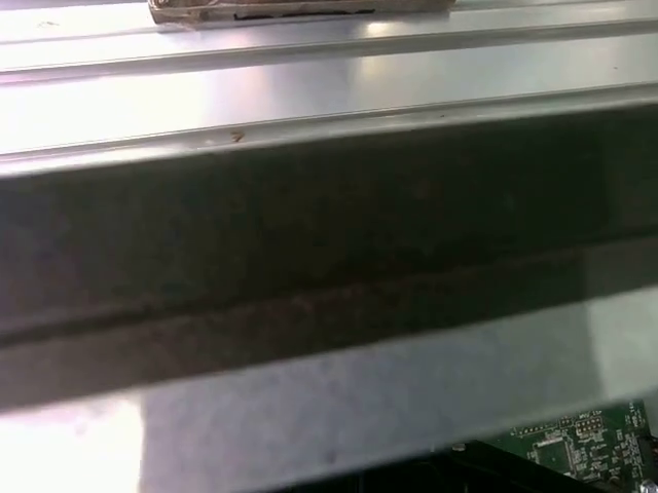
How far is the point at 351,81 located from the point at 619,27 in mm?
168

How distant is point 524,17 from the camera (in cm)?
23.4

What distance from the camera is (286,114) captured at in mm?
210

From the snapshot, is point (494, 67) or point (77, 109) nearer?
point (77, 109)

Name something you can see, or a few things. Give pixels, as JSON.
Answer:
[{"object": "case wall", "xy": [329, 258]}]

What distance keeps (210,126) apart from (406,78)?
10.8 cm

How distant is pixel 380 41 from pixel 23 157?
0.620 ft

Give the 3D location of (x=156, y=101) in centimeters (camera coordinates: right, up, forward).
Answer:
(-8.4, 7.5, 20.0)

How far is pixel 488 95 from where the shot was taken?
0.226 meters

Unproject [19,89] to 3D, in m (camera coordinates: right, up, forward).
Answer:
(-0.145, 0.077, 0.189)

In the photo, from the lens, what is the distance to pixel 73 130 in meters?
0.193

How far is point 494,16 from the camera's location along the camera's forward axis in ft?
0.758

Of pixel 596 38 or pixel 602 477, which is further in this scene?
pixel 596 38

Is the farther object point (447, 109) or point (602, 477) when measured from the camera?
point (447, 109)

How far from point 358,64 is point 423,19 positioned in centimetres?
4.7

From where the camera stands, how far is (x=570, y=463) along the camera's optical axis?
181 mm

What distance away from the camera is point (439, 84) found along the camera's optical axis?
0.223m

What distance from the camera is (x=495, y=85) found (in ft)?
0.743
